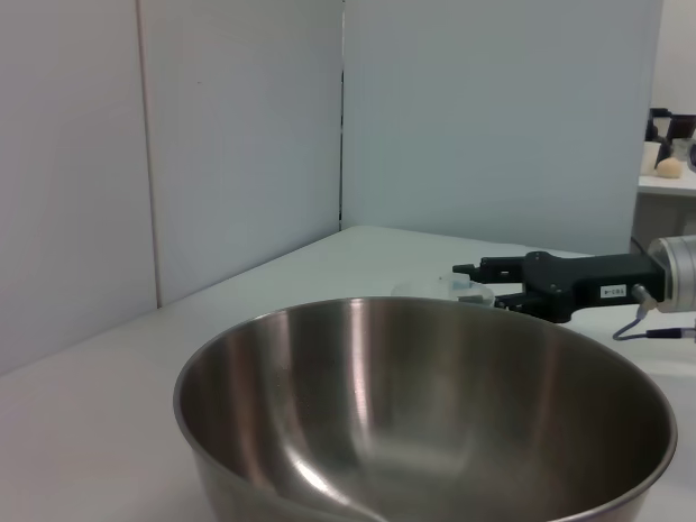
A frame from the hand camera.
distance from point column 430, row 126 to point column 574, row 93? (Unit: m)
0.183
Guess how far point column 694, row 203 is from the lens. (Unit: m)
1.708
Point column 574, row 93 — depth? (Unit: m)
0.860
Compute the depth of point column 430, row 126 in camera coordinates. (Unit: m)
0.927
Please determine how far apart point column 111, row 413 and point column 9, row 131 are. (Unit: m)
0.210
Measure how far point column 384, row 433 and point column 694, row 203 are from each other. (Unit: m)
1.563
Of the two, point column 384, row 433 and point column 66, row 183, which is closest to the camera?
point column 384, row 433
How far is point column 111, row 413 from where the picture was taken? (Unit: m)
0.457
